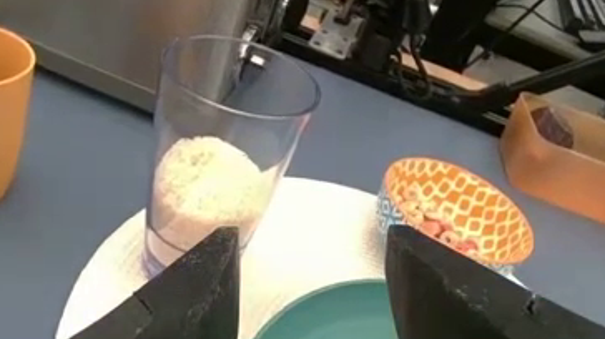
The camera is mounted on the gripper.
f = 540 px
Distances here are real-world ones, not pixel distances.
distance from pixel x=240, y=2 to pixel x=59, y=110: 7 in
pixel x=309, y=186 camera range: 19 in
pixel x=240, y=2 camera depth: 16 in
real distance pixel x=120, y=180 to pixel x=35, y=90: 5 in
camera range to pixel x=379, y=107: 26 in
